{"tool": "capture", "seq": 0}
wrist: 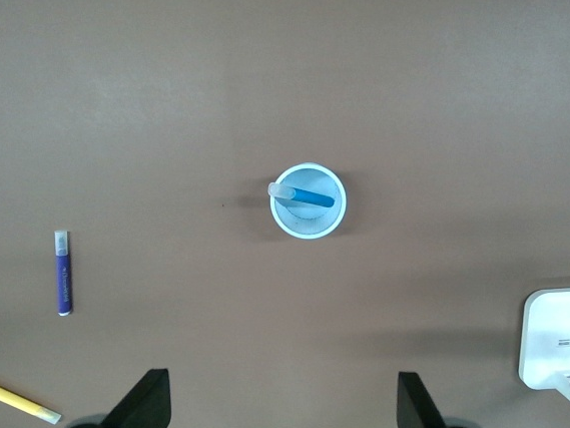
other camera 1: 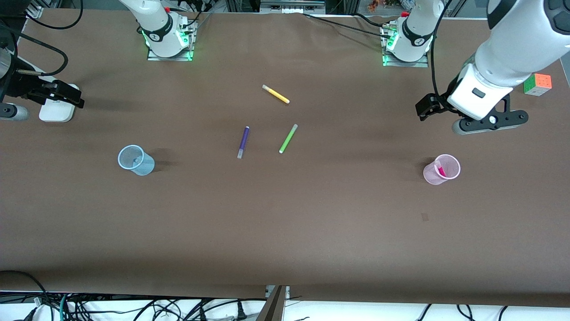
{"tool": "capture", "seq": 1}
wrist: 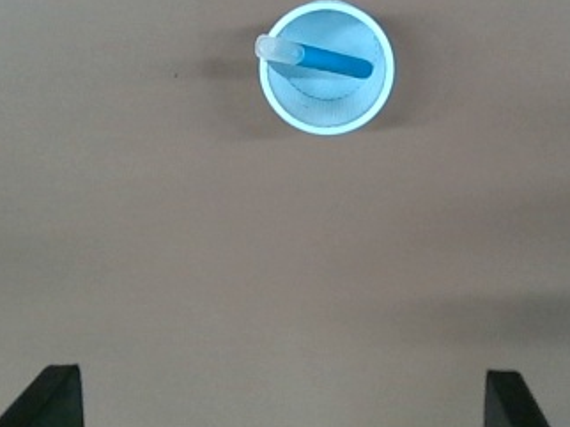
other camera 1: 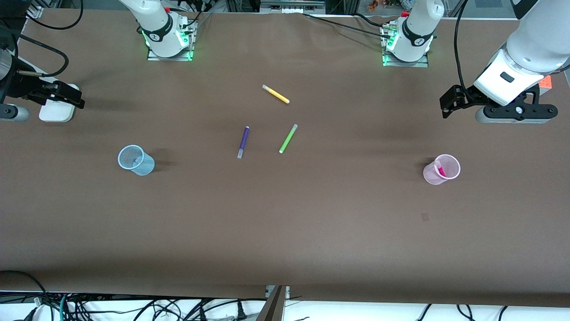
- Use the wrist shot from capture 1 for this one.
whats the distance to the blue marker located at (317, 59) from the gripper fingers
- 339 mm
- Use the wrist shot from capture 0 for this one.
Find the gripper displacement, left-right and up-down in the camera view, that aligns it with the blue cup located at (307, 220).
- 8 mm right; 42 mm up
